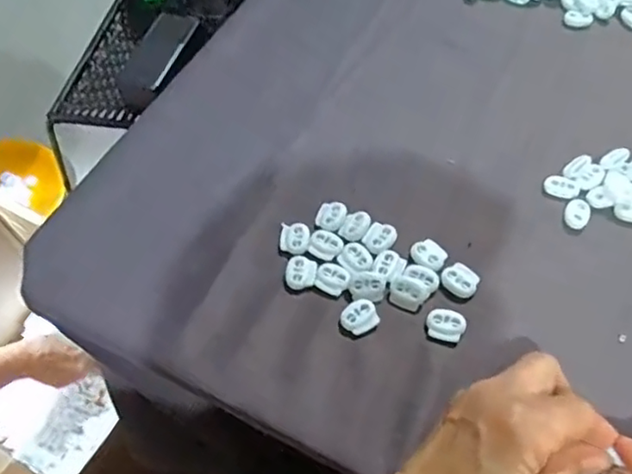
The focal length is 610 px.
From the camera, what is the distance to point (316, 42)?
0.49 m

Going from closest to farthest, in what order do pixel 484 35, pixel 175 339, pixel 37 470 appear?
pixel 175 339 < pixel 484 35 < pixel 37 470

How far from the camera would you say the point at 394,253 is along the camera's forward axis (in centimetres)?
38.1

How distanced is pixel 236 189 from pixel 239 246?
4.6 centimetres

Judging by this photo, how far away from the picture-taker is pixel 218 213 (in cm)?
41.1

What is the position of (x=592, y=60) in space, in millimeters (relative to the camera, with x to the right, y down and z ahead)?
(216, -138, 472)

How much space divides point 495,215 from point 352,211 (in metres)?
0.09

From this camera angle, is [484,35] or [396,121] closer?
[396,121]

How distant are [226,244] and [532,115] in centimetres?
24.2

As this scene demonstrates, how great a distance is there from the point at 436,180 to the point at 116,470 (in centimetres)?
39.9

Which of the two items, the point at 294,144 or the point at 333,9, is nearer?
the point at 294,144

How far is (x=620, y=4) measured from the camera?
496mm

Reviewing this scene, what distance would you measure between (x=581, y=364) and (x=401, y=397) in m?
0.10

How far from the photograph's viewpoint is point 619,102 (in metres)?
0.45

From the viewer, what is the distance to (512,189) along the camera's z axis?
41.0 centimetres

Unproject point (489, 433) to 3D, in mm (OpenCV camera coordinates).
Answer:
(74, 84, 259)

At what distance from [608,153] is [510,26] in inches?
6.17

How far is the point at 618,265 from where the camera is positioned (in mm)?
373

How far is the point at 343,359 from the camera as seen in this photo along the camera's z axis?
0.35m

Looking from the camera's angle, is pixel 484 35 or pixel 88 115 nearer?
pixel 484 35

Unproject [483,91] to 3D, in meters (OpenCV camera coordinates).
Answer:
(0.128, -0.111, 0.465)

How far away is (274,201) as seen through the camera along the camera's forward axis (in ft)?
1.35

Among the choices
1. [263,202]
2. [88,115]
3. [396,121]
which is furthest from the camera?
[88,115]
